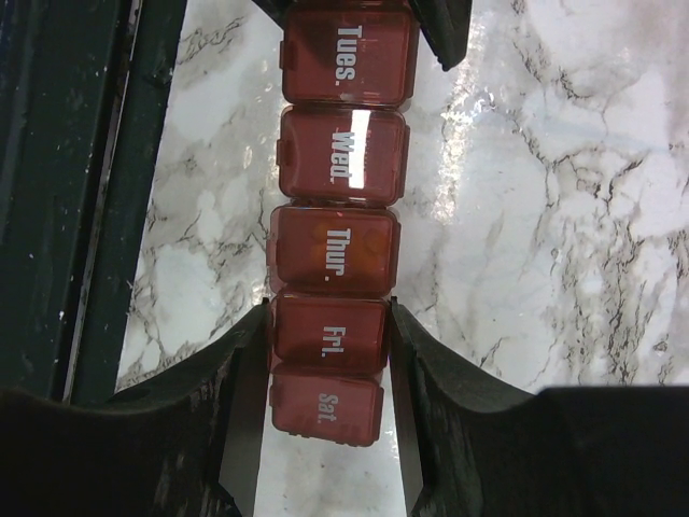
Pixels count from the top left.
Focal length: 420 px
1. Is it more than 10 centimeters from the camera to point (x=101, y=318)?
yes
